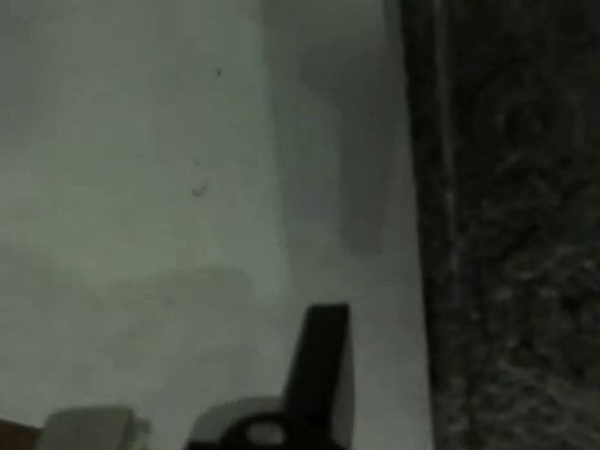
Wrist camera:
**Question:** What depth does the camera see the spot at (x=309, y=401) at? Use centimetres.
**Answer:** 12 centimetres

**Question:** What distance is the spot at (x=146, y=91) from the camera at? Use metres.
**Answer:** 0.18 metres

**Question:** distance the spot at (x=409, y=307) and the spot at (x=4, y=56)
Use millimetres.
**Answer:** 89 millimetres

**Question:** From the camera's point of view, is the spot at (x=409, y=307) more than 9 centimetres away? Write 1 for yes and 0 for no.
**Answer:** 1

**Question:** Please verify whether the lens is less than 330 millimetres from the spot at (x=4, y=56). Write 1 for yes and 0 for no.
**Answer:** 1

